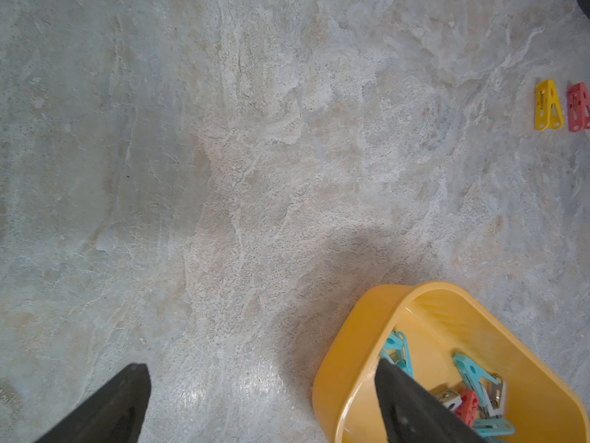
pixel column 138, row 378 depth (metres):
0.078
pixel column 297, row 429 distance from lens (metres):
0.217
distance camera to pixel column 270, row 321 (metres):
0.215
pixel column 446, row 339 observed depth (metres):
0.275
pixel column 270, row 321 ↔ pixel column 169, row 216 distance (metres):
0.120
pixel column 217, row 322 depth estimate (metres):
0.199
distance between pixel column 138, row 378 and pixel column 315, row 401 (metres):
0.173
pixel column 169, row 216 distance from viewpoint (metres):
0.191
